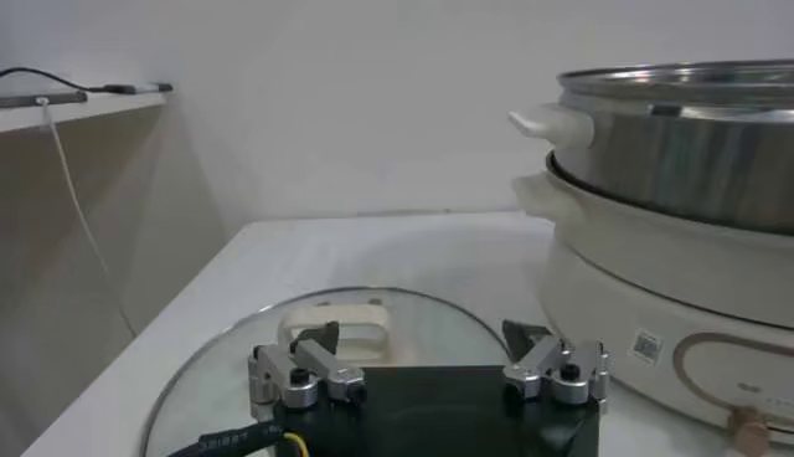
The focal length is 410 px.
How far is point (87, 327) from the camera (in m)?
0.775
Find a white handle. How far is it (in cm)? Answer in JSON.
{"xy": [547, 201], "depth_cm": 31.5}
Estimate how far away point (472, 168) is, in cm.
63.6
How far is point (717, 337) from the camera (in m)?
0.243
